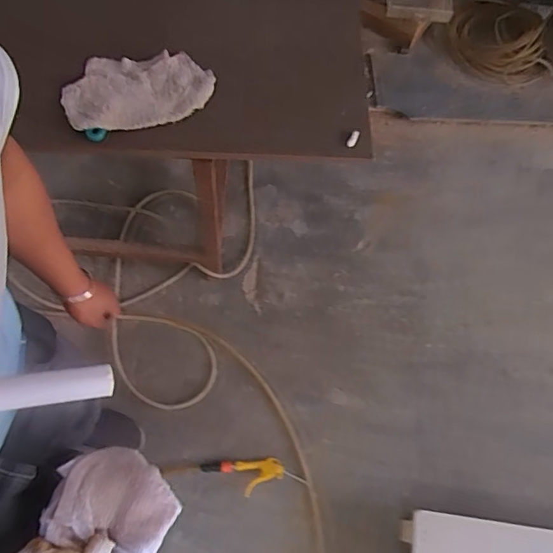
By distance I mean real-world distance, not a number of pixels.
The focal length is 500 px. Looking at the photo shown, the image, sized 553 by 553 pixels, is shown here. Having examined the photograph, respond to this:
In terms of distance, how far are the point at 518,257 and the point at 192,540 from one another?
1.248 metres

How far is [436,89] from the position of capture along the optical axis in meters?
1.763

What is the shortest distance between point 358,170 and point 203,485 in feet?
3.449

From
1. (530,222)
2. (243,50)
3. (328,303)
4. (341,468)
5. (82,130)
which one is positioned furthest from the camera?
(530,222)

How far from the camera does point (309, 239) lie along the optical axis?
1576mm

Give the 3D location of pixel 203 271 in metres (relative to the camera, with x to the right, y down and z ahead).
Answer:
(-0.210, -0.016, 1.458)

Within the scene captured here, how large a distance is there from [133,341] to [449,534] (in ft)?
3.040

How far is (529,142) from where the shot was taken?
1.746 m

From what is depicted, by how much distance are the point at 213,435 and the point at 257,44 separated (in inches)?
38.25

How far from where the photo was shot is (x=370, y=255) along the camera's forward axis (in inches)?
60.88

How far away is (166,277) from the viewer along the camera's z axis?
148.7 cm

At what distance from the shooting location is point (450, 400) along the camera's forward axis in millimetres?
1390

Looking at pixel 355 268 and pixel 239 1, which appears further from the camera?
pixel 355 268

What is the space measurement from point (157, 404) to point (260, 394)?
275 mm

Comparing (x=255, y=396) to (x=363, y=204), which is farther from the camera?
(x=363, y=204)

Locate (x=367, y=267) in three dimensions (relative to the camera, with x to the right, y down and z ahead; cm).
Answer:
(27.7, -2.6, 153.2)

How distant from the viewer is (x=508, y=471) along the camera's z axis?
1.298 m

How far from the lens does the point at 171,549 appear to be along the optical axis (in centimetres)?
120.3

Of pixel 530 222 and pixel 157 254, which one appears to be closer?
pixel 157 254

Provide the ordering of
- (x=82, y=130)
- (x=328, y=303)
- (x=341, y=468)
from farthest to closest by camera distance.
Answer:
(x=328, y=303), (x=341, y=468), (x=82, y=130)

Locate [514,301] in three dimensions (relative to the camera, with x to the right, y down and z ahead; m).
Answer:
(0.722, 0.076, 1.531)

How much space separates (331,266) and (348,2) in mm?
706

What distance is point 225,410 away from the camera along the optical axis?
1.353m
